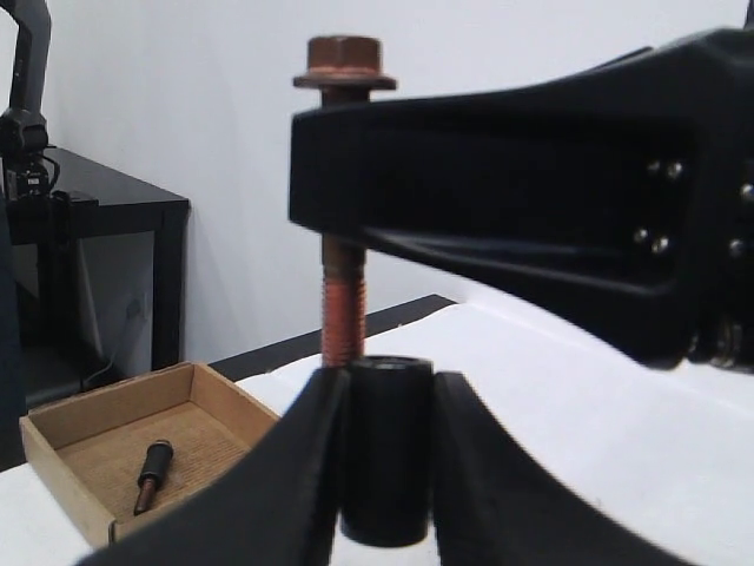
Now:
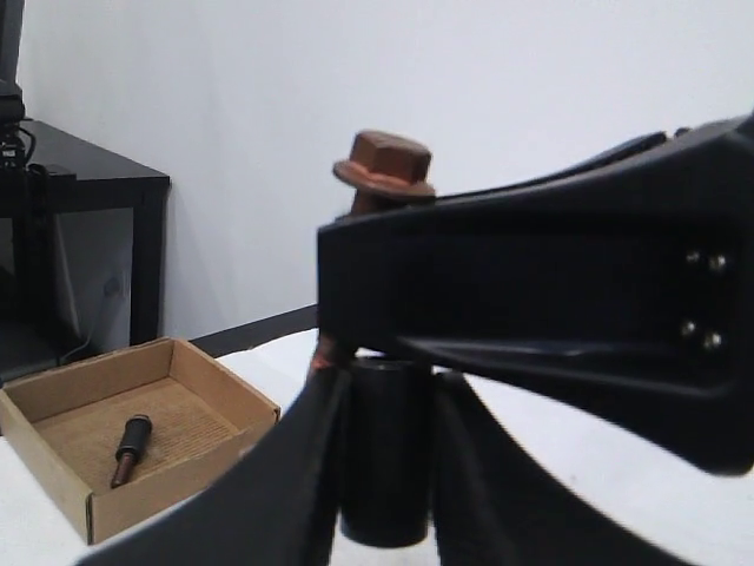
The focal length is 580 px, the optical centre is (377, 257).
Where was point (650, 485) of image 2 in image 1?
[678, 508]
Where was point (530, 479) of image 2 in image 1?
on the gripper
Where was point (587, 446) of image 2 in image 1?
[611, 468]
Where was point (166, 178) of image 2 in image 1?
[185, 202]
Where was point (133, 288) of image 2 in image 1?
[154, 311]
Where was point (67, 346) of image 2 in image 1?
[91, 369]
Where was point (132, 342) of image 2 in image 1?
[154, 366]
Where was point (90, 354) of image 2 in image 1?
[112, 379]
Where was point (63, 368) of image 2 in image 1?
[86, 394]
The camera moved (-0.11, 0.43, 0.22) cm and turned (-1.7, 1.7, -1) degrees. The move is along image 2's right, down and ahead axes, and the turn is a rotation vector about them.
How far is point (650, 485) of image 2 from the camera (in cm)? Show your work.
In image 1: (678, 508)
Lens distortion: small
Without the rotation = (678, 508) rotated by (1.7, -1.7, 1) degrees = (649, 489)
Parallax in y = 489 − 485 = 4 px, too small to triangulate
Depth by eye ≈ 50.2 cm
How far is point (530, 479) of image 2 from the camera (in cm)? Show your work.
In image 1: it moves with the camera, so can't triangulate
Depth by eye ≈ 7.8 cm
